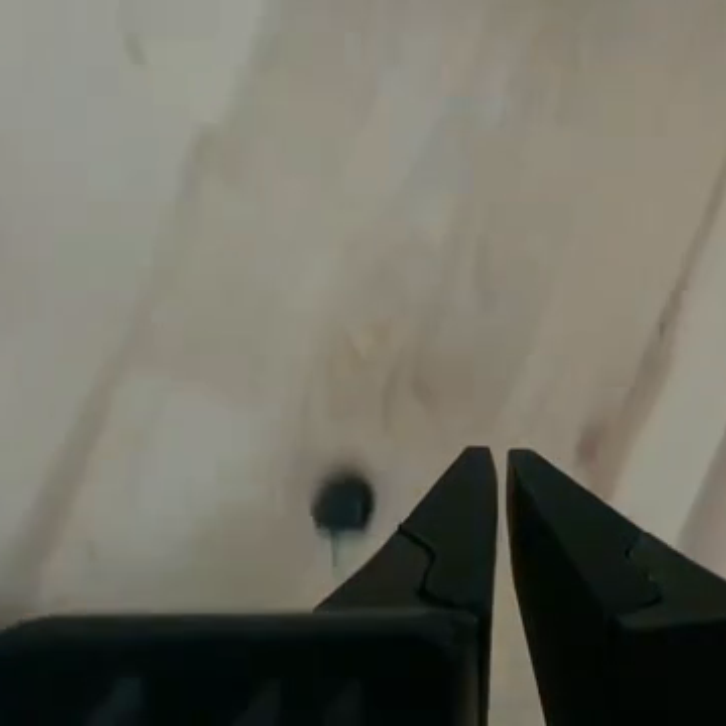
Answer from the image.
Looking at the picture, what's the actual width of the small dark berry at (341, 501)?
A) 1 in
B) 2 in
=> A) 1 in
